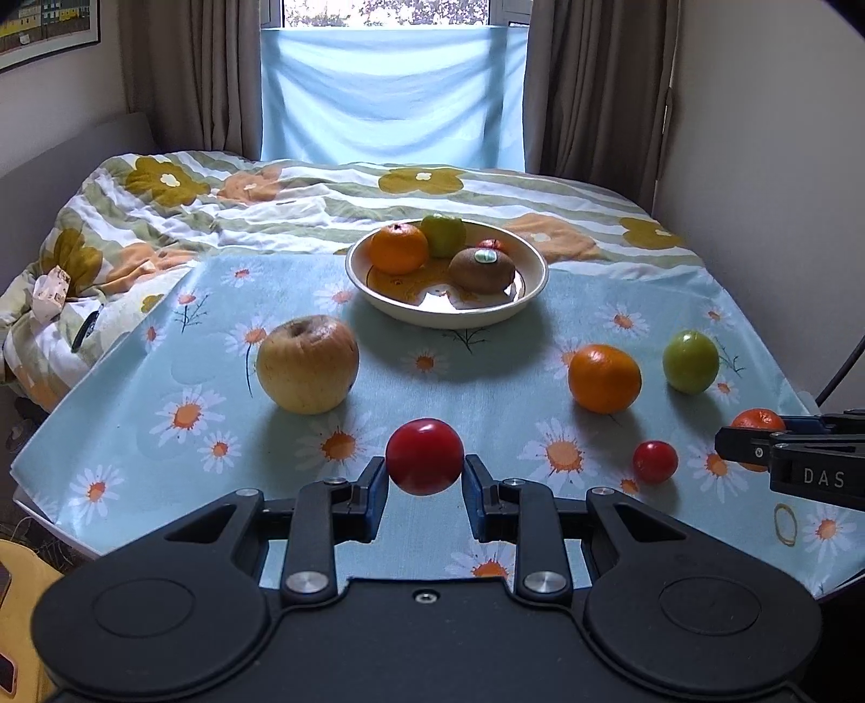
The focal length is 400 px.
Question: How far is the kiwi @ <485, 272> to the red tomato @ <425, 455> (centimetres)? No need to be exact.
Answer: 27

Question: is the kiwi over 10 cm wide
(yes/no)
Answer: no

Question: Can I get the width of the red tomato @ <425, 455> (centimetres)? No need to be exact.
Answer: 3

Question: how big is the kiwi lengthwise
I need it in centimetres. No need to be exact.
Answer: 6

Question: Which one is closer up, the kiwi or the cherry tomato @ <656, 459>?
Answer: cherry tomato

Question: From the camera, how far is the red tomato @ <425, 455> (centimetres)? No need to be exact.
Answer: 14

